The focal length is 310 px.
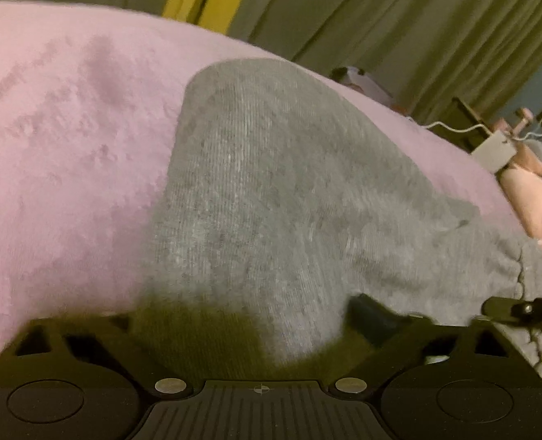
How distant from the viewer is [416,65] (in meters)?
1.036

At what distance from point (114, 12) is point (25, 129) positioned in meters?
0.223

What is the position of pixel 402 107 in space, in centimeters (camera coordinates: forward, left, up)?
(119.2, -58.3, 49.7)

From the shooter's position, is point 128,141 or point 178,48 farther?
point 178,48

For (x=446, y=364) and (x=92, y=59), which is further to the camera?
(x=92, y=59)

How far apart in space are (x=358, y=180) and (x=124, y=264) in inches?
4.93

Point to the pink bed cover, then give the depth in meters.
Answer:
(34, 157), 0.124 meters

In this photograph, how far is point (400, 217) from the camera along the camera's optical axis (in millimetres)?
180

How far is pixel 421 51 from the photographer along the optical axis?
3.230ft

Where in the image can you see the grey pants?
[259,198]

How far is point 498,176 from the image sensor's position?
0.592m

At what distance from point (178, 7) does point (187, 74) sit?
0.779m

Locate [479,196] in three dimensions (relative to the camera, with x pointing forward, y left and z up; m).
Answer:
(0.423, -0.350, 0.041)

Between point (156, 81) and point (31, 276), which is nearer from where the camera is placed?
point (31, 276)

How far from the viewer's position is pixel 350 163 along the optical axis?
0.158 meters

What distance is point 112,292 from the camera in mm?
110

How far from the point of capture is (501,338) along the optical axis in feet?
0.227

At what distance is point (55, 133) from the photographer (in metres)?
0.138

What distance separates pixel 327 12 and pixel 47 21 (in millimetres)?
924
